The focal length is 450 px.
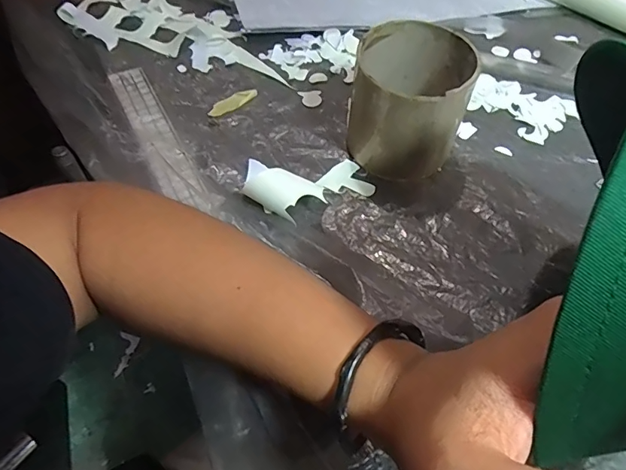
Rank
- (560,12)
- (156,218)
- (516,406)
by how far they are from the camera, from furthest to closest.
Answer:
(560,12)
(156,218)
(516,406)

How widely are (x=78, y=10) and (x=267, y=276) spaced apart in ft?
1.497

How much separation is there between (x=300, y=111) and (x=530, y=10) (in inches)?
12.60

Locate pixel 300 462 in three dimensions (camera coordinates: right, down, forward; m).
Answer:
(-0.006, 0.121, 0.244)

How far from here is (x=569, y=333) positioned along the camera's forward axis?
121mm

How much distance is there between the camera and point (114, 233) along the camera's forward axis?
25.6 centimetres

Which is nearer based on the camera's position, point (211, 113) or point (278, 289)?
point (278, 289)

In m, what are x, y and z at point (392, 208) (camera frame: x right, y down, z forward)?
(0.061, -0.020, 0.347)

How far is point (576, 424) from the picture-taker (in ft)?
0.451

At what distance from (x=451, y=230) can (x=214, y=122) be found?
0.729ft

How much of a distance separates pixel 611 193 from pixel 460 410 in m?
0.080

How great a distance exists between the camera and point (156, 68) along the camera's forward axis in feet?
1.495

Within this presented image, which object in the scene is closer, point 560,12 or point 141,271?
point 141,271

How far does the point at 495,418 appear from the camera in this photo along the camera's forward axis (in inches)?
5.56

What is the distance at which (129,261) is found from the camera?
24.7 cm

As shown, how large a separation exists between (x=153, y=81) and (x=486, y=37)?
0.351 metres

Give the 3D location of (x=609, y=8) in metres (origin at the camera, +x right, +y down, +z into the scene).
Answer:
(0.323, -0.247, 0.473)

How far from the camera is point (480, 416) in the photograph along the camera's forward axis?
0.465ft

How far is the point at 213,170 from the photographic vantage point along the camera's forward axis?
36.2 cm

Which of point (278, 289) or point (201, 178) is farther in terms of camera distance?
point (201, 178)

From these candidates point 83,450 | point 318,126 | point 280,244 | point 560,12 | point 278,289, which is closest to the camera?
point 278,289

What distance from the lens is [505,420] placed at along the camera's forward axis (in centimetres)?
14.1

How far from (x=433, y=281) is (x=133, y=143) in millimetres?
248
